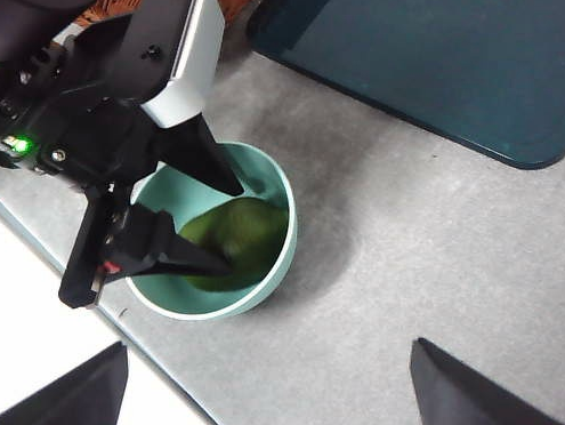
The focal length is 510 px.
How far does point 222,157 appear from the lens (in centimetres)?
30.0

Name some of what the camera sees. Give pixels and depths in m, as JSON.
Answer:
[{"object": "dark green avocado", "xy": [240, 238], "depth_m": 0.312}, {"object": "teal bowl", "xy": [280, 266], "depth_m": 0.297}, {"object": "dark flat tray", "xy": [444, 53], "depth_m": 0.375}]

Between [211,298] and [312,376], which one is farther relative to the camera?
[211,298]

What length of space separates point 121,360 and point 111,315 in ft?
0.941

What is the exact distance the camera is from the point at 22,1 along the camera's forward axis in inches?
6.20

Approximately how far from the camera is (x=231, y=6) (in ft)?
1.442

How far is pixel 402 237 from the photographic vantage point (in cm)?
33.6

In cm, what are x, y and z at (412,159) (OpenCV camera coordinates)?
(8.8, -3.6, 35.5)

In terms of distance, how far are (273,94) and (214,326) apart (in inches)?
7.41

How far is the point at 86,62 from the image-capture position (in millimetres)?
218

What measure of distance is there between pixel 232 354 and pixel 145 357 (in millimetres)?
69

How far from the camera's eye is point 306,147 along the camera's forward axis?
0.385 metres

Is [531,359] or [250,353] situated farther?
[250,353]

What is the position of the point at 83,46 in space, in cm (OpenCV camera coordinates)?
(-8.5, -7.1, 22.3)

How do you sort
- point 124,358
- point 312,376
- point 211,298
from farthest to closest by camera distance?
1. point 211,298
2. point 312,376
3. point 124,358

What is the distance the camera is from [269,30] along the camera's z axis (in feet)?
1.434

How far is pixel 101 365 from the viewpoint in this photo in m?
0.105
